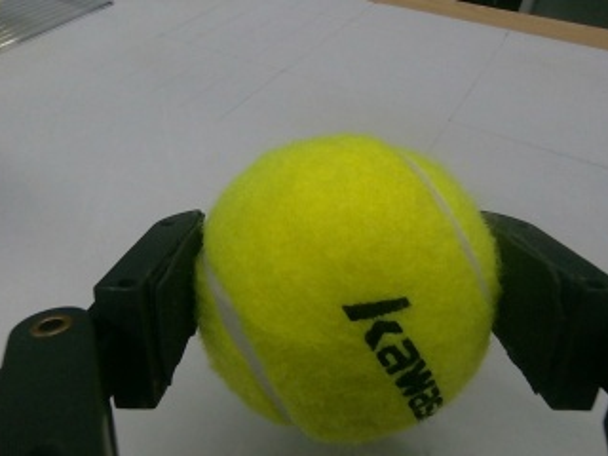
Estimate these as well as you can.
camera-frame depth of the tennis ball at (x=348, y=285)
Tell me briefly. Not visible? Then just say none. 5.7cm.
